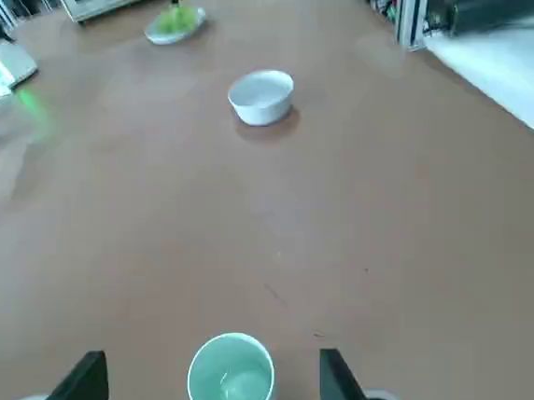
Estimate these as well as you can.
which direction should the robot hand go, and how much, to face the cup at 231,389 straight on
Adjust 0.1 in to the right and 5.4 in down.
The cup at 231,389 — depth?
14.5 in or so.
